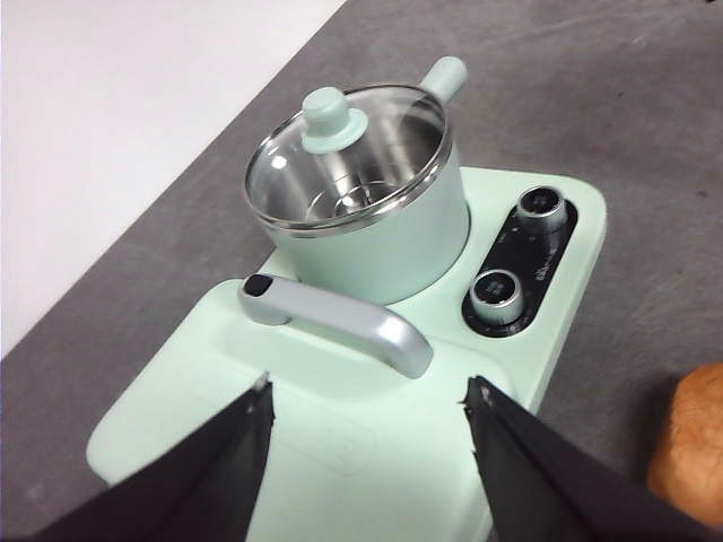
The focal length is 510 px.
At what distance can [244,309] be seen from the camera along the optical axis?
1.236 feet

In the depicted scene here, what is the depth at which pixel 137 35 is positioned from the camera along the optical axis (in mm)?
643

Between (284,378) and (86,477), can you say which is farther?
(86,477)

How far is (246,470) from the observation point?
0.102 m

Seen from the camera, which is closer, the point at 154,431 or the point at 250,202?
the point at 154,431

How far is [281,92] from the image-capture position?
790 millimetres

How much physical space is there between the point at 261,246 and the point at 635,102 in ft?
1.365

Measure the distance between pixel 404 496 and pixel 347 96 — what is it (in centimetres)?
30.7

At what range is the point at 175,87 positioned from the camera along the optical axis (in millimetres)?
699

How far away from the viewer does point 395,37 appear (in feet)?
2.571

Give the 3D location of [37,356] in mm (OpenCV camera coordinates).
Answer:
(-371, 95, 575)

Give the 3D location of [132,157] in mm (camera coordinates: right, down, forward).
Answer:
(-308, -149, 671)

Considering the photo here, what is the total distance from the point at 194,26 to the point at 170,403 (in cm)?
56.2

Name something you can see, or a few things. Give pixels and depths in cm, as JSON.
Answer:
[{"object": "flat mint-green griddle cover", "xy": [329, 442], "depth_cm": 29.2}]

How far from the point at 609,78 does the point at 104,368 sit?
24.13 inches

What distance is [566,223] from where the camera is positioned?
375mm

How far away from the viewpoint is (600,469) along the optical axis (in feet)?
0.263
